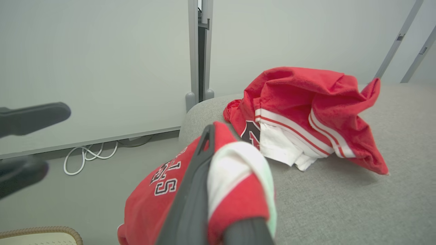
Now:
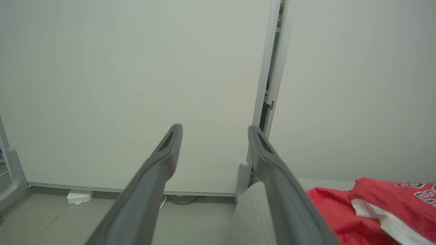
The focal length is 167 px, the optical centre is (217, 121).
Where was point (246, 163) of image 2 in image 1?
[191, 93]
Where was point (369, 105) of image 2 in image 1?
[304, 20]
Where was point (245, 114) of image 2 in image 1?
[180, 38]
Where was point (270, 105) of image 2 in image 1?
[206, 25]
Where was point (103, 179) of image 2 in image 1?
[34, 138]
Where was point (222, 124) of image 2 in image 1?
[156, 53]
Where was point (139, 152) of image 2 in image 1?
[65, 99]
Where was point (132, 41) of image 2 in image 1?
out of view
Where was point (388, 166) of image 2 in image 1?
hidden
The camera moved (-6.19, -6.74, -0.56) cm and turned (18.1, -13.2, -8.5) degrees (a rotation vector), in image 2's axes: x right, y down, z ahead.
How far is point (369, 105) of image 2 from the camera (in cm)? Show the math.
Match in image 1: (304, 20)
Lens distortion: too large to triangulate
Depth ≈ 62.0 cm
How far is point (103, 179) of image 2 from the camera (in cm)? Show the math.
Match in image 1: (34, 138)
Lens distortion: too large to triangulate
Depth ≈ 66.8 cm
